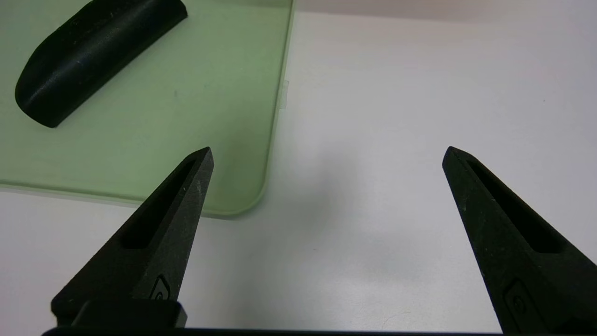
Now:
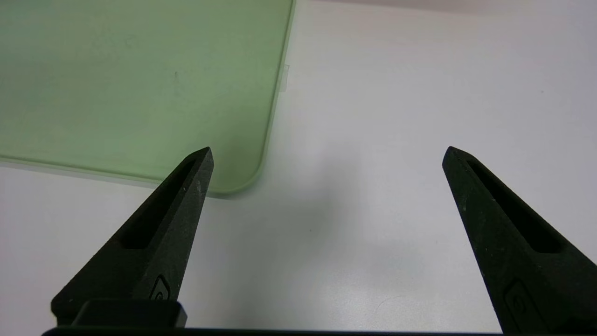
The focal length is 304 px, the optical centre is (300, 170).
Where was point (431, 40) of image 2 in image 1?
[432, 48]
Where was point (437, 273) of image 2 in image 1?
[443, 288]
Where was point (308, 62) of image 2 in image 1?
[308, 75]
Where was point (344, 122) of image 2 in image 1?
[347, 136]
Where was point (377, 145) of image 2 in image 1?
[380, 159]
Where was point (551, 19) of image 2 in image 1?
[554, 22]
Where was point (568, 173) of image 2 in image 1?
[575, 182]
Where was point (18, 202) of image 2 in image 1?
[25, 226]
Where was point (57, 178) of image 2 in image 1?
[62, 201]
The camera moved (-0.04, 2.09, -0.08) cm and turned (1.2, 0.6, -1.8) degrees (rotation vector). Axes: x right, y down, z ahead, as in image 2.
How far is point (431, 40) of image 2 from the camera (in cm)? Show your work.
Same point in image 1: (432, 48)
Lens distortion: small
With the camera's turn undone = (432, 48) rotated by (-1.2, -0.6, 1.8) degrees = (431, 60)
Shift in y = 60 − 40 = 20 px
Pixels from centre = 60 − 170 = -110 px
Depth = (focal length × move down − pixels from centre × move ahead) / shift = (304 × 2.09 − (-110) × (-0.08)) / 20 = (635.36 − 8.8) / 20 = 626.56 / 20 = 31.3 cm
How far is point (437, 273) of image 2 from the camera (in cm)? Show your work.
Same point in image 1: (443, 288)
Lens distortion: small
With the camera's turn undone = (443, 288) rotated by (-1.2, -0.6, 1.8) degrees = (436, 299)
Shift in y = 299 − 273 = 26 px
Pixels from centre = 299 − 170 = 129 px
Depth = (focal length × move down − pixels from centre × move ahead) / shift = (304 × 2.09 − 129 × (-0.08)) / 26 = (635.36 − (-10.32)) / 26 = 645.68 / 26 = 24.8 cm
